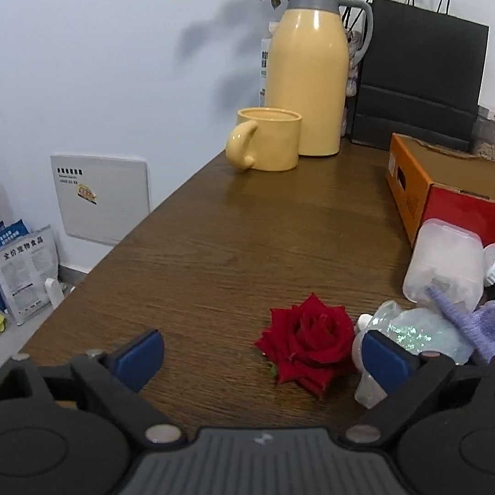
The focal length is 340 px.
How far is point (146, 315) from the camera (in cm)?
22.3
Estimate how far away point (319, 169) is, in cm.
49.6
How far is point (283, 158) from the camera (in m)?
0.464
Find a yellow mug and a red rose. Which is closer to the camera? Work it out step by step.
Yellow mug: at (264, 139), depth ~ 44.1 cm
Red rose: at (308, 339), depth ~ 18.3 cm
Compare the depths: 18.3 < 44.1
Answer: red rose
